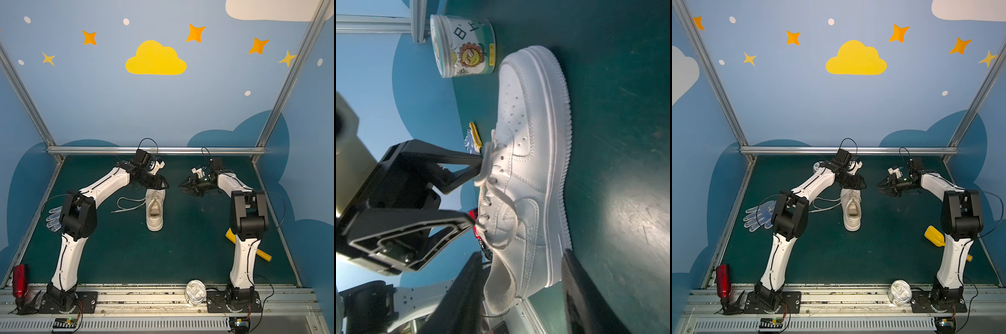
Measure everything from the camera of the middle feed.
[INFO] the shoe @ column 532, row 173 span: 25.5 cm
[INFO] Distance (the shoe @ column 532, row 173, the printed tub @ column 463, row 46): 21.3 cm
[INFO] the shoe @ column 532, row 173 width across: 9.3 cm
